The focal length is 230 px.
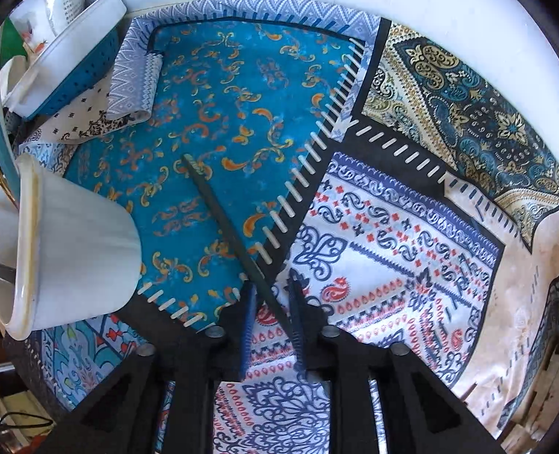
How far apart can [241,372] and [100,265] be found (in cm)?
9.2

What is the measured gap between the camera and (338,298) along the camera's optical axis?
0.410ft

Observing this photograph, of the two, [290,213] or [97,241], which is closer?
[97,241]

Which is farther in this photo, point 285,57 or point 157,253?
point 285,57

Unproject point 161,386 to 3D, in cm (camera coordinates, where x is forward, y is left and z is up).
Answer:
(5.2, 3.7, -5.1)

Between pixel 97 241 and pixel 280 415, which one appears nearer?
pixel 97 241

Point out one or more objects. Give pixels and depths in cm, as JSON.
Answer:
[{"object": "dark chopstick", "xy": [226, 233], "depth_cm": 13.2}]

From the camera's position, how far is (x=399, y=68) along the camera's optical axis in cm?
12.1

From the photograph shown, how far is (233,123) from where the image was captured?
5.73 inches

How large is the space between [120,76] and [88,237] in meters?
0.145

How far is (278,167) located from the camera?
139mm

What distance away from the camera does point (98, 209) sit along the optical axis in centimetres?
9.7

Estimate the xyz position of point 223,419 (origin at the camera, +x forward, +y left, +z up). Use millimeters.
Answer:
(111, 37, -134)

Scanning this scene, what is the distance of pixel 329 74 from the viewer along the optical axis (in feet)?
0.497

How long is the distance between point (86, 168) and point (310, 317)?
0.722 feet

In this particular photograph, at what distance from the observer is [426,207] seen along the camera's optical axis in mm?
131

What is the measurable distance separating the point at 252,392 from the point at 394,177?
0.554ft

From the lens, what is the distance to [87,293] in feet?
0.267
